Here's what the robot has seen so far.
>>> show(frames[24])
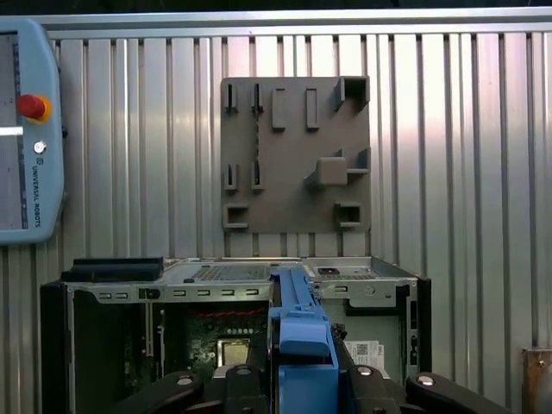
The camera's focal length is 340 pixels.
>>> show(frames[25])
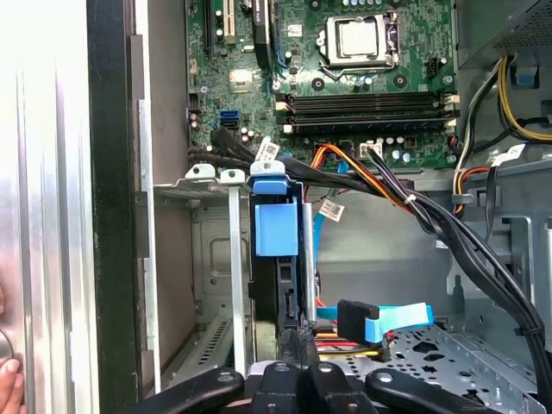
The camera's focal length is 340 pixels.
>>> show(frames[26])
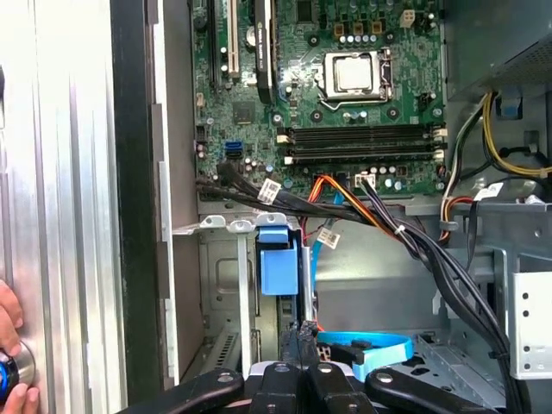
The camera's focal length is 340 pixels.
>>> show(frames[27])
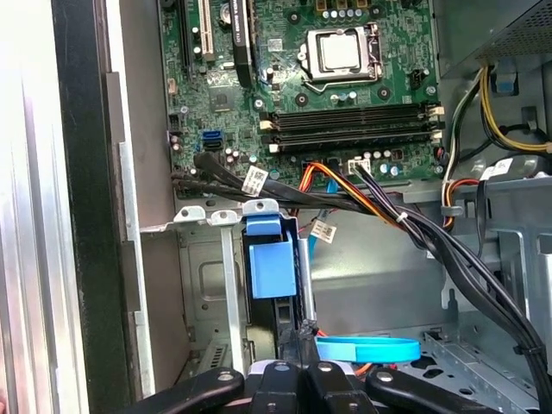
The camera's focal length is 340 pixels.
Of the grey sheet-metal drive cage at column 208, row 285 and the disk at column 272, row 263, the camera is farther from the grey sheet-metal drive cage.
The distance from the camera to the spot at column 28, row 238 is 316 millimetres.
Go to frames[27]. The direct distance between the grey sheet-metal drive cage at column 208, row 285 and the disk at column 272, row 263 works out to 171 millimetres.
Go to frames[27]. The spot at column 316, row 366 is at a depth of 116 millimetres.
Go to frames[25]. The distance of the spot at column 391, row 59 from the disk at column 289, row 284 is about 242 millimetres.
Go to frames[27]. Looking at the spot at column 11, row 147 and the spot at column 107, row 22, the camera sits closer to the spot at column 107, row 22.
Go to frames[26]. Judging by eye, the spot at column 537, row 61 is 251 millimetres from the camera.
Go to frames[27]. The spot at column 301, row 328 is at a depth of 170 millimetres.
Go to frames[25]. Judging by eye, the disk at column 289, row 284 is 177 millimetres from the camera.
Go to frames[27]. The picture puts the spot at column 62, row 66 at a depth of 145 millimetres.
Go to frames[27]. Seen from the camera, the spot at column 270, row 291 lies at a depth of 162 millimetres.
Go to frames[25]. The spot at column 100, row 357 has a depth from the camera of 156 millimetres.
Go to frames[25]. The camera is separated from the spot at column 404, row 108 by 305 millimetres.
